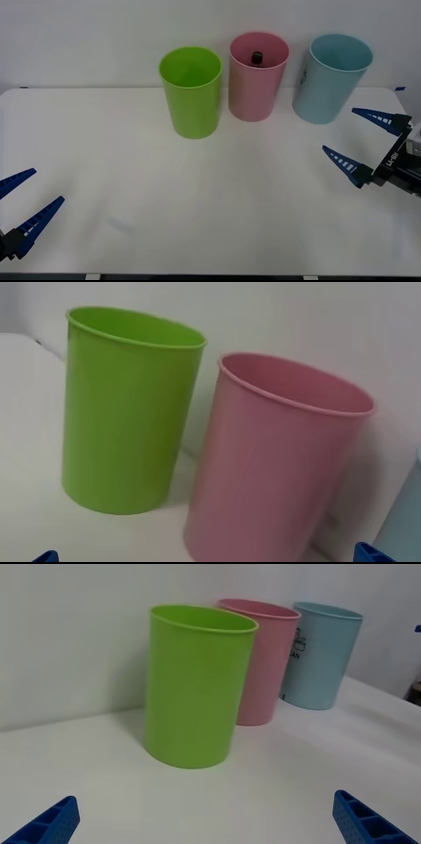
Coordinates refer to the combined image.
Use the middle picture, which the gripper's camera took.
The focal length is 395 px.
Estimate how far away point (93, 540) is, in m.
0.440
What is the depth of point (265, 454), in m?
0.356
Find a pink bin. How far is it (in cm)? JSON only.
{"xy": [274, 469], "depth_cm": 36.1}
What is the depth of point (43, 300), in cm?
92.1
